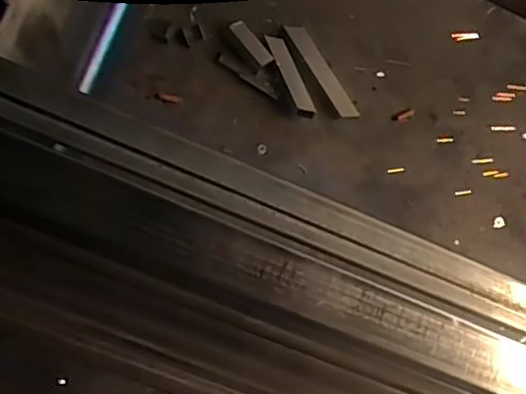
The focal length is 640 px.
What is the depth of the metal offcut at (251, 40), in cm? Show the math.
Edge pixels: (232, 22), (267, 64)
Actual size ≈ 8.2 cm
Size in pixels = √((267 − 232)² + (64 − 22)²) = 55 px
Distance from the camera = focal length × actual size ÷ size in pixels = 640 × 8.2 ÷ 55 = 95.4 cm
